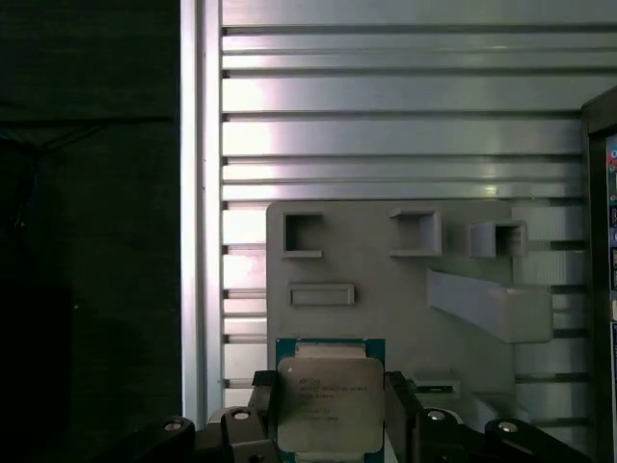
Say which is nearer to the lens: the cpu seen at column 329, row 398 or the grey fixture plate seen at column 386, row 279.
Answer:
Closer: the cpu
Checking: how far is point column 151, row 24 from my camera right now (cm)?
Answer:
Point column 151, row 24 sits about 120.8 cm away.
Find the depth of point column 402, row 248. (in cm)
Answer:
Looks like 33.6 cm.
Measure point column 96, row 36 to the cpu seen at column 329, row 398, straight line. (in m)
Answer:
approx 1.438 m
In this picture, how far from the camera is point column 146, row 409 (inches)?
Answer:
It's roughly 45.6 in from the lens.
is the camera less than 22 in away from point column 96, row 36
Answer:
no
